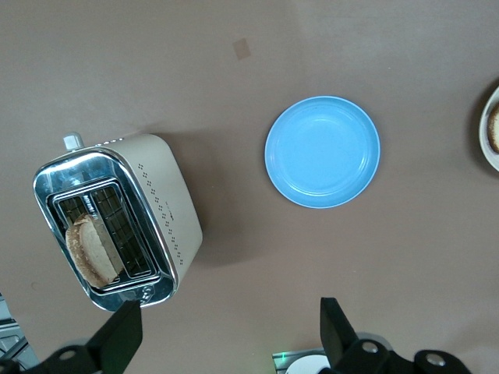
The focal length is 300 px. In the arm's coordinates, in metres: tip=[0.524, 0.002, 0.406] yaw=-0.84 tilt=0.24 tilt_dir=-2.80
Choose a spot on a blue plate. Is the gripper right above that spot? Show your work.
Blue plate: pixel (323, 147)
Where the gripper would land: (266, 158)
Offset right in the image ~ 0.101 m
Offset up in the image ~ 0.017 m
Image right, in the arm's axes = (cos(yaw), sin(yaw)) = (cos(-0.84), sin(-0.84)) = (0.667, -0.745)
Image up, in the arm's axes = (-sin(yaw), cos(yaw)) = (0.745, 0.667)
Move = offset right * image right + offset up * image up = 0.101 * (0.667, -0.745) + 0.017 * (0.745, 0.667) = (0.080, -0.064) m
New position = tip + move = (0.524, 0.002) + (0.080, -0.064) = (0.604, -0.062) m
Length of the move = sqrt(0.080**2 + (-0.064)**2) = 0.102 m
Lined up (within 0.02 m)? 0.102 >= 0.02, so no
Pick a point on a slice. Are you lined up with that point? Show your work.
Slice: pixel (89, 241)
Where the gripper would land: (266, 158)
Offset right in the image ~ -0.228 m
Offset up in the image ~ -0.075 m
Image right, in the arm's axes = (cos(yaw), sin(yaw)) = (cos(-0.84), sin(-0.84)) = (0.667, -0.745)
Image up, in the arm's axes = (-sin(yaw), cos(yaw)) = (0.745, 0.667)
Move = offset right * image right + offset up * image up = -0.228 * (0.667, -0.745) + (-0.075) * (0.745, 0.667) = (-0.208, 0.120) m
New position = tip + move = (0.524, 0.002) + (-0.208, 0.120) = (0.316, 0.122) m
Length of the move = sqrt((-0.208)**2 + 0.120**2) = 0.240 m
Lined up (within 0.02 m)? 0.240 >= 0.02, so no
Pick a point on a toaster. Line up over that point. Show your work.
Toaster: pixel (123, 182)
Where the gripper would land: (266, 158)
Offset right in the image ~ -0.181 m
Offset up in the image ~ 0.000 m
Image right, in the arm's axes = (cos(yaw), sin(yaw)) = (cos(-0.84), sin(-0.84)) = (0.667, -0.745)
Image up, in the arm's axes = (-sin(yaw), cos(yaw)) = (0.745, 0.667)
Move = offset right * image right + offset up * image up = -0.181 * (0.667, -0.745) + 0.000 * (0.745, 0.667) = (-0.121, 0.135) m
New position = tip + move = (0.524, 0.002) + (-0.121, 0.135) = (0.403, 0.137) m
Length of the move = sqrt((-0.121)**2 + 0.135**2) = 0.181 m
Lined up before the move (within 0.02 m)? 0.181 >= 0.02, so no
